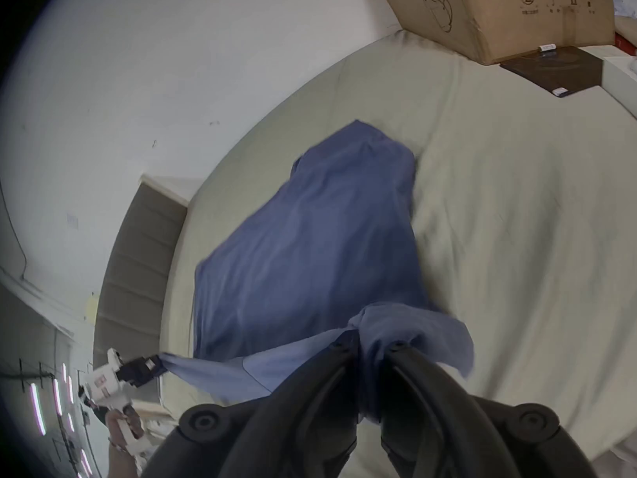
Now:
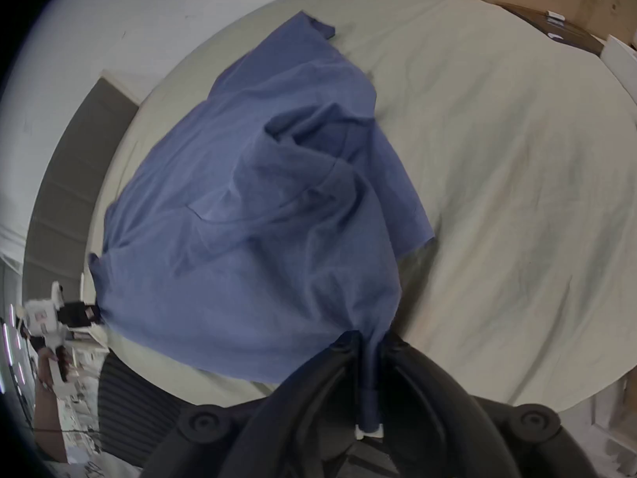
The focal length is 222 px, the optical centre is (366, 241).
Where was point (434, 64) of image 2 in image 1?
[475, 209]
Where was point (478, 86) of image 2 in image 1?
[514, 229]
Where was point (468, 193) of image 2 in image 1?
[510, 342]
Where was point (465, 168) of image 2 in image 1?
[507, 323]
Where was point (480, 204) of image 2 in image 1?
[517, 349]
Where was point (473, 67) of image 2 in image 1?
[508, 202]
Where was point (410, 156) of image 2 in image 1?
[468, 319]
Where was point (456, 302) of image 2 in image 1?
hidden
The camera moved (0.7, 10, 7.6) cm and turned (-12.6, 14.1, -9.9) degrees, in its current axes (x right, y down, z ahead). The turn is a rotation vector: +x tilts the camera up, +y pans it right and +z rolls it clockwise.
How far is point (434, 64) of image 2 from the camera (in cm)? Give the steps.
Match in image 1: (475, 209)
Lens distortion: too large to triangulate
Estimated depth ≈ 16.4 cm
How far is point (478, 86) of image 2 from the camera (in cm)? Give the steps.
Match in image 1: (514, 229)
Lens distortion: too large to triangulate
Estimated depth ≈ 14.9 cm
